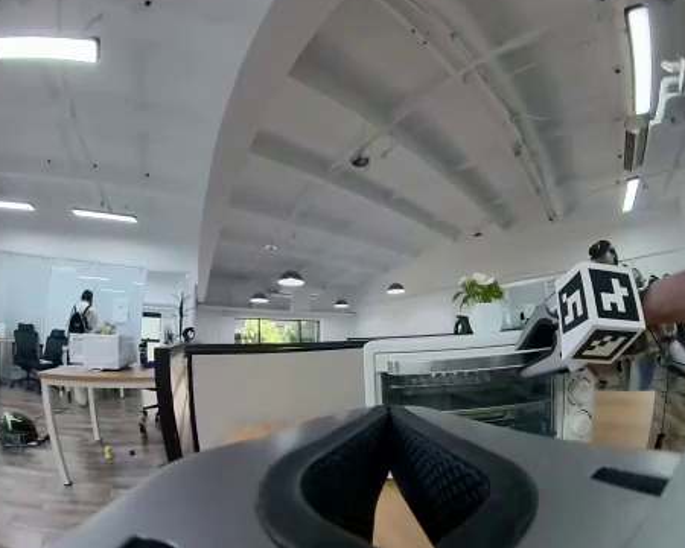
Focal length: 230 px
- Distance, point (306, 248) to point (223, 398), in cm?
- That's roughly 553 cm.
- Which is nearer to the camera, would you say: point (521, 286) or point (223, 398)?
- Point (223, 398), I think.
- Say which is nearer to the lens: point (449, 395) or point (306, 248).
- Point (449, 395), by the look of it.
